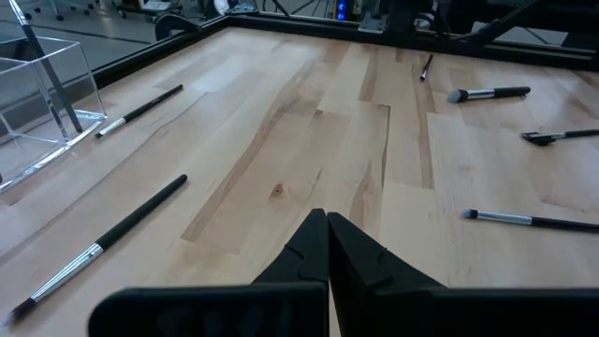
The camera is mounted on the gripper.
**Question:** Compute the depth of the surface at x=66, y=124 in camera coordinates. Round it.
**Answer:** 30 cm

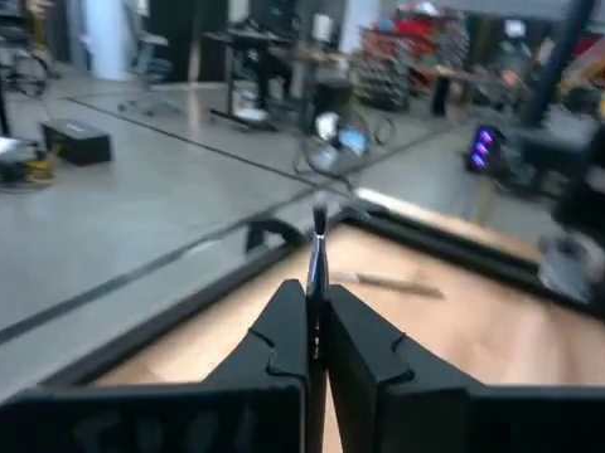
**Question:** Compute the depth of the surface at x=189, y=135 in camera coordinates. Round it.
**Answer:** 385 cm

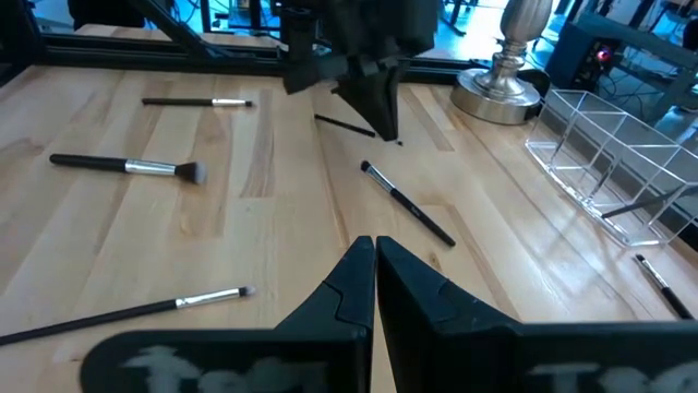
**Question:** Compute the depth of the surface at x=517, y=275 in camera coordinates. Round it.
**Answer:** 30 cm

